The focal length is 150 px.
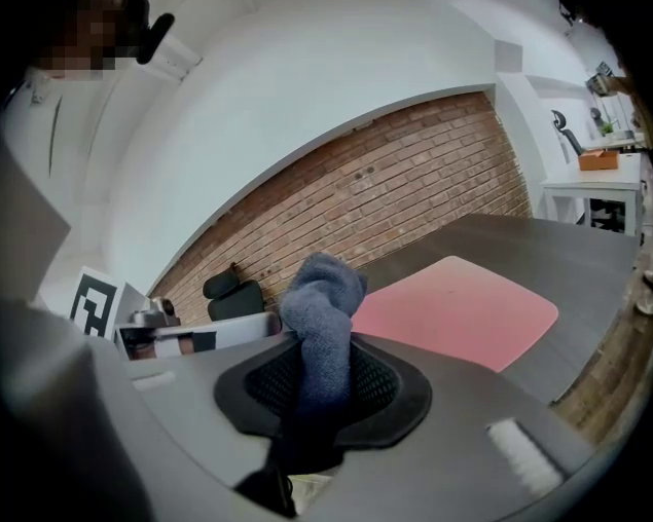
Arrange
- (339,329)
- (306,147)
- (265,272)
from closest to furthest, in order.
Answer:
(339,329), (306,147), (265,272)

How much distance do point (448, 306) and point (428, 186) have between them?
681 millimetres

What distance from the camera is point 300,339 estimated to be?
0.297 ft

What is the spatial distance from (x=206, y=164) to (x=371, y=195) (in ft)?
3.186

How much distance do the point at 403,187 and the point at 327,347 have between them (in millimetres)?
858

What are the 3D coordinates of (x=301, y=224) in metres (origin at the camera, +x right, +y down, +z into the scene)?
(-0.137, -0.203, 0.841)

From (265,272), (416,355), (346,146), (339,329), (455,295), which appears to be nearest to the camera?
(416,355)

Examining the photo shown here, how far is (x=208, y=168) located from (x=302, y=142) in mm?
588

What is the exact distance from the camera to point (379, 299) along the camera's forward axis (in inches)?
19.00

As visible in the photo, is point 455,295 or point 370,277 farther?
point 370,277

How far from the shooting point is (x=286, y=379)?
76 mm

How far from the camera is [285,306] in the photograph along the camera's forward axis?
0.334ft

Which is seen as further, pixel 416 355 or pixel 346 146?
pixel 346 146

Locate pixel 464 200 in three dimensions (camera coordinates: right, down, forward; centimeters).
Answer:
(77.3, -33.3, 66.5)

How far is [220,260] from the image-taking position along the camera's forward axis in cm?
99.8

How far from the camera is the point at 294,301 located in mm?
101

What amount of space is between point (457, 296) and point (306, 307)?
39.3 cm

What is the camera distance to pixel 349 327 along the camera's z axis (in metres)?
0.094

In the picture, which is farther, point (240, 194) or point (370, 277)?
point (240, 194)

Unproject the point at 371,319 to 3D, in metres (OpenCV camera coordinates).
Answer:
(0.128, 0.166, 0.418)

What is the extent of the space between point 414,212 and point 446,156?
0.381 metres

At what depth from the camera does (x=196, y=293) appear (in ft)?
3.749

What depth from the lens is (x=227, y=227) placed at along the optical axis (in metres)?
0.917
